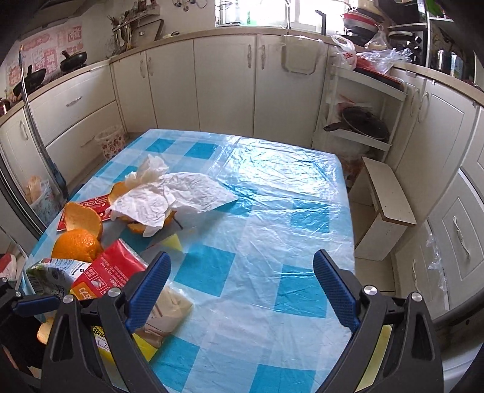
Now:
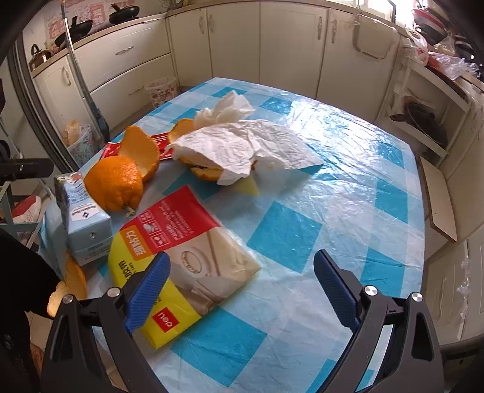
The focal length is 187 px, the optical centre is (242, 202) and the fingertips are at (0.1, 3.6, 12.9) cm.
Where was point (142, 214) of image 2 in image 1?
[87, 271]
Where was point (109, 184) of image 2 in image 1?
[77, 250]
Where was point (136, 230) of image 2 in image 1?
[87, 287]
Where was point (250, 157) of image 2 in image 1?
[164, 211]
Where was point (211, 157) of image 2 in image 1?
[135, 217]
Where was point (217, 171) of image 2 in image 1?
[143, 226]
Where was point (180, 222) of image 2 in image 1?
[120, 276]
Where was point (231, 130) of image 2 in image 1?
[151, 189]
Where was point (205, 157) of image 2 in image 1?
[130, 217]
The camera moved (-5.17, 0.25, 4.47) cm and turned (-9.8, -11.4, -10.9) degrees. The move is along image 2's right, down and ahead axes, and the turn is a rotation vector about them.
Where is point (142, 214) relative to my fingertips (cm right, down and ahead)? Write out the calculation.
In image 1: (87, 271)
Lens distortion: too large to triangulate
Depth ≈ 14.3 cm
Right of the camera ≈ -8.5 cm
Down from the camera ≈ 1.0 cm
Offset = (right, down, depth) − fingertips = (-8.5, 1.0, 14.3) − (0.1, 3.6, 12.9) = (-8.6, -2.6, 1.4) cm
Between the fingers? no
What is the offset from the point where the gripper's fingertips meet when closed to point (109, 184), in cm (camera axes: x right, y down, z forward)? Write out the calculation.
In image 1: (77, 250)
Lens distortion: too large to triangulate
Depth ≈ 15.7 cm
Right of the camera ≈ -13.7 cm
Down from the camera ≈ -1.8 cm
Offset = (right, down, depth) − fingertips = (-13.7, -1.8, 15.7) − (0.1, 3.6, 12.9) = (-13.8, -5.4, 2.8) cm
Between the fingers? no
